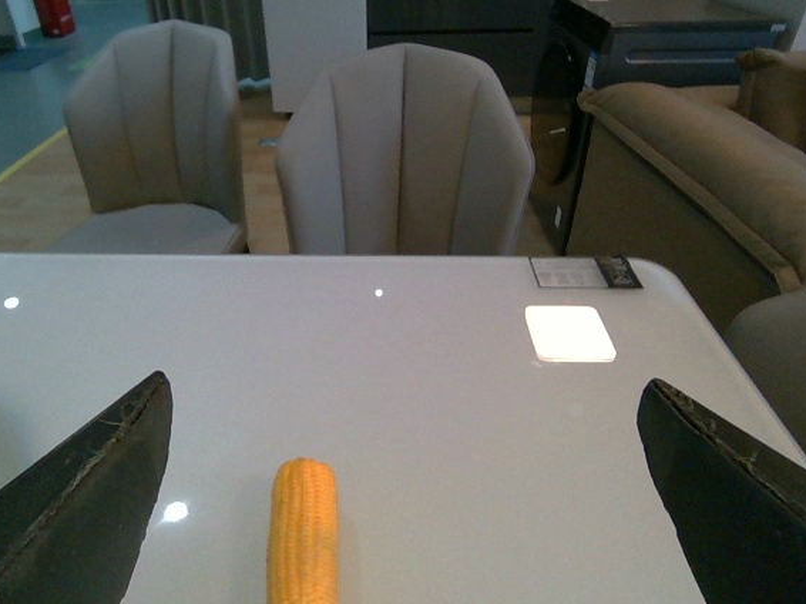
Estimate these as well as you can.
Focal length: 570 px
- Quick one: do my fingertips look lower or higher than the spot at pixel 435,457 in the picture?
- The fingertips are higher in the picture.
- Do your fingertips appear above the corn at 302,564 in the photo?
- Yes.
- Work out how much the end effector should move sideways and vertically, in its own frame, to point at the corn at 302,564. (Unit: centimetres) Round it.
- You'd move 5 cm to the left and 29 cm down.
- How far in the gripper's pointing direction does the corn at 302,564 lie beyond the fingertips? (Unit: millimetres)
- The corn at 302,564 is 150 mm ahead.
